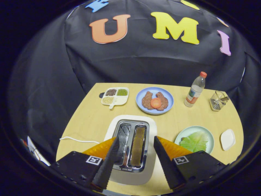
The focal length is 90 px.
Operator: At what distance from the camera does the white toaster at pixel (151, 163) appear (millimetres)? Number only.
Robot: 120
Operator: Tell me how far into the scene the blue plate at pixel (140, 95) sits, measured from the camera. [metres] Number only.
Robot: 0.497
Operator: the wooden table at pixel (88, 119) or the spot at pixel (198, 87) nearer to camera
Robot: spot at pixel (198, 87)
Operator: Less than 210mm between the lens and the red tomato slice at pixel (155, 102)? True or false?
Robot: False
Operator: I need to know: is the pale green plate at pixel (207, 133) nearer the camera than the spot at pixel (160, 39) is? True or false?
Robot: True
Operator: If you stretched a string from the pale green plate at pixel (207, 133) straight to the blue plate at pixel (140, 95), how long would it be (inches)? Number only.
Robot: 16.8
